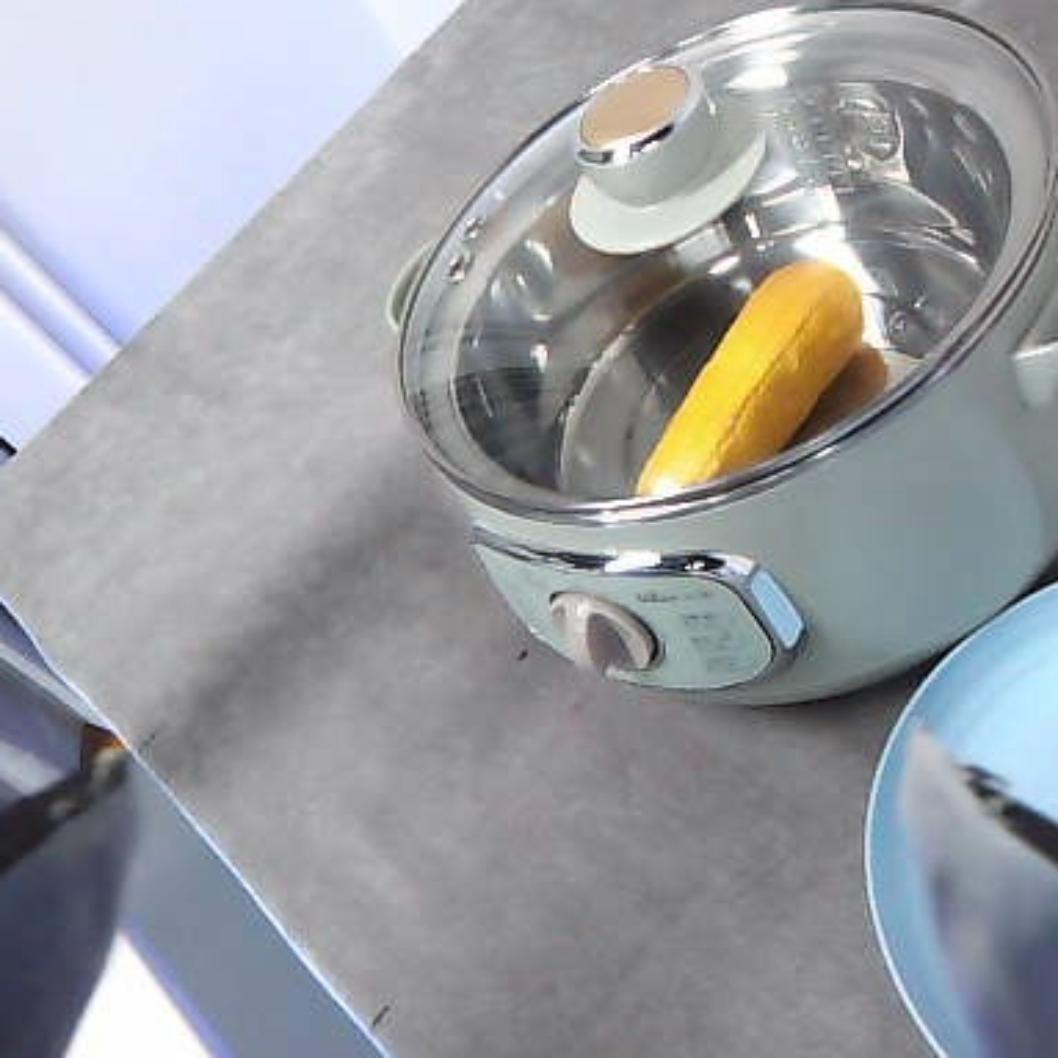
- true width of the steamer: 244mm
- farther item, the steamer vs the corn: the corn
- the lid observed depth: 523mm
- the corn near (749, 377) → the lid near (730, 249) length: 92mm
